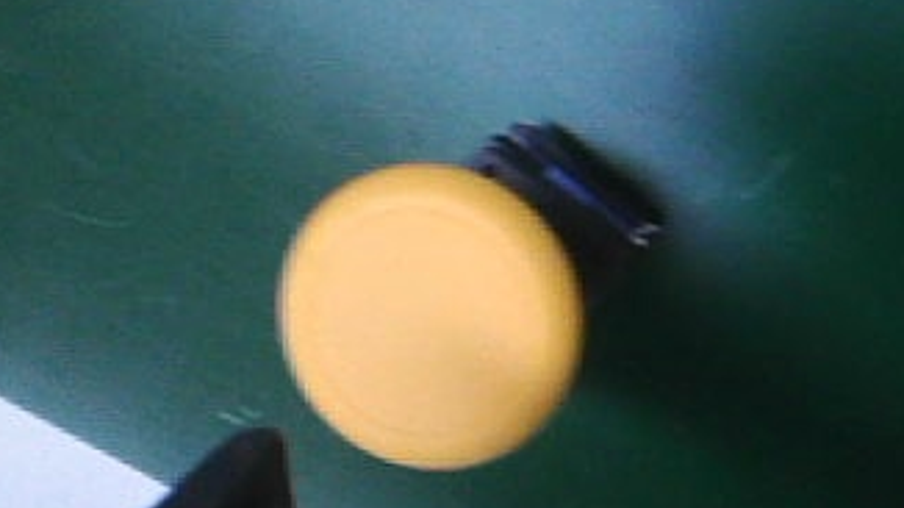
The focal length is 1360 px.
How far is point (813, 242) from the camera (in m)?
0.24
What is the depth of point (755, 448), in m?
0.24
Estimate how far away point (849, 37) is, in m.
0.23
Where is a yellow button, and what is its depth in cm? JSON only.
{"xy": [425, 301], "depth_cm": 16.2}
